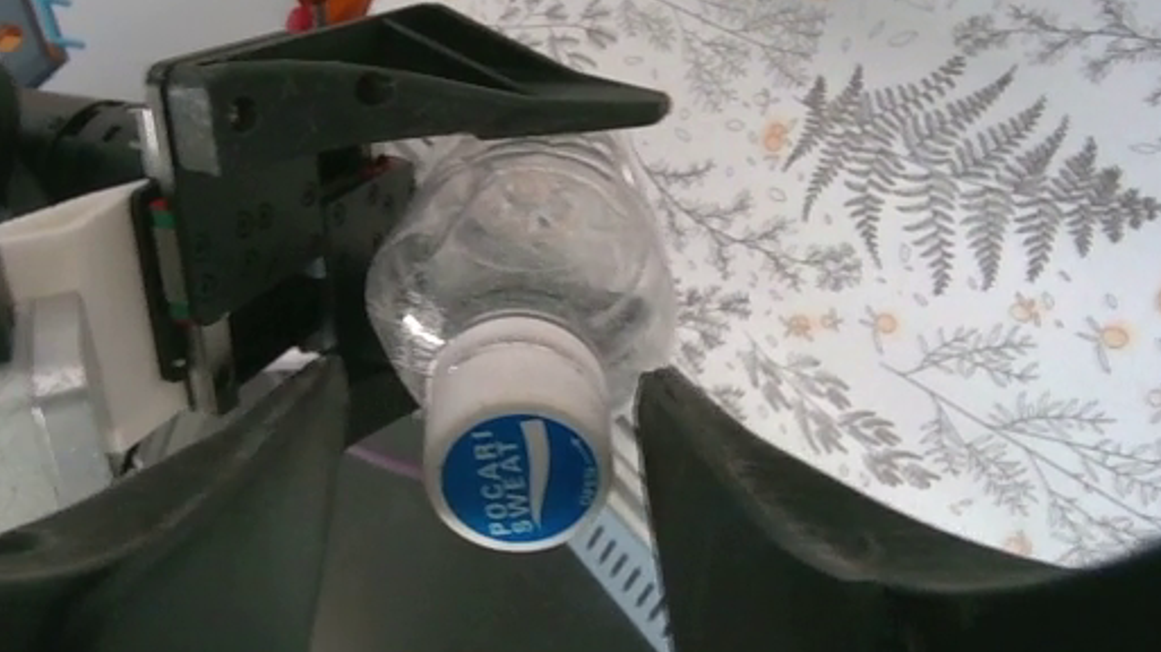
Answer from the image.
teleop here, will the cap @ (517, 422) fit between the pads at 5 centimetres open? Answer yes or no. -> Yes
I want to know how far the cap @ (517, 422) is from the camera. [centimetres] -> 15.0 centimetres
